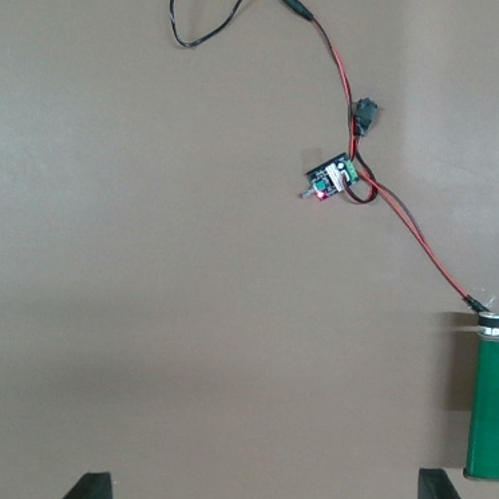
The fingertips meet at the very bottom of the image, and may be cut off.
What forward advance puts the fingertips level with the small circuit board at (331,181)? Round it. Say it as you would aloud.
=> forty-two centimetres
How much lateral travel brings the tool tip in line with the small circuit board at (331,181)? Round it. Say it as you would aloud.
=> right four centimetres
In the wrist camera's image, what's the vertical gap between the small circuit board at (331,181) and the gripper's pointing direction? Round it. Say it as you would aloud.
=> up fourteen centimetres
